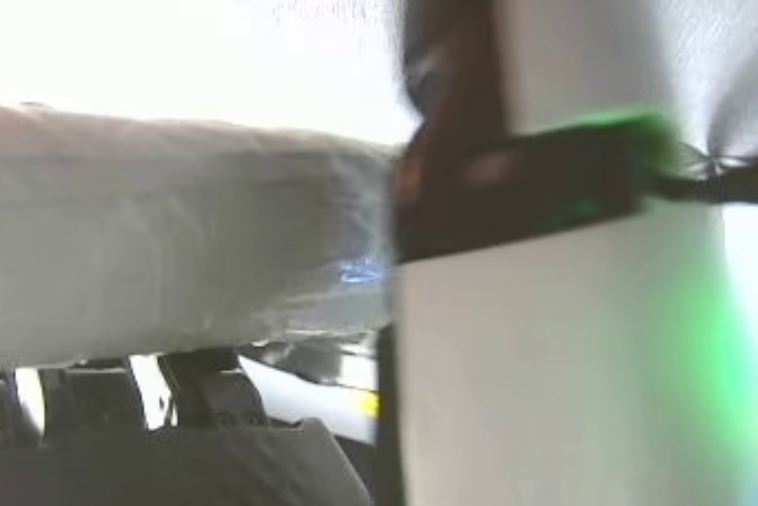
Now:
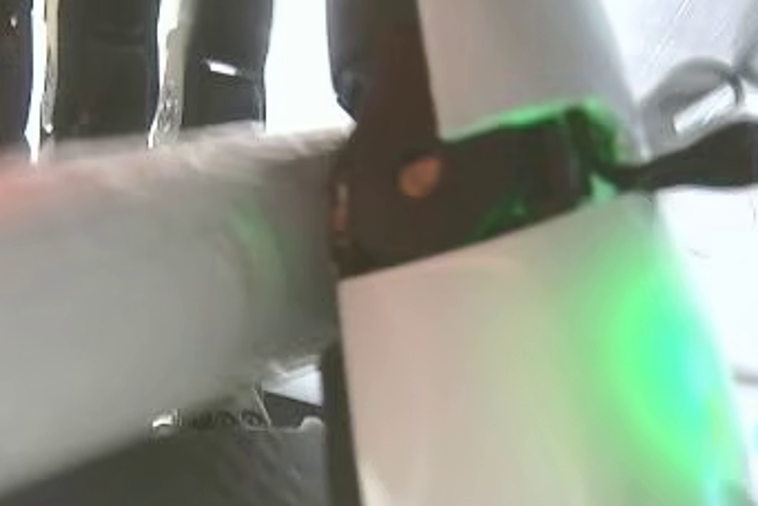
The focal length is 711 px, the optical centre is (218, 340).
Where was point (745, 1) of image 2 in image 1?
[737, 62]
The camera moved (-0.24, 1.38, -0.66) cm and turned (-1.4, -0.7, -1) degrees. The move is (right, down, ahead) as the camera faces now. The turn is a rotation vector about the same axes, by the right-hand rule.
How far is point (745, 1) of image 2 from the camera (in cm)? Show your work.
Same point in image 1: (737, 62)
Lens distortion: too large to triangulate
Depth by eye ≈ 14.7 cm
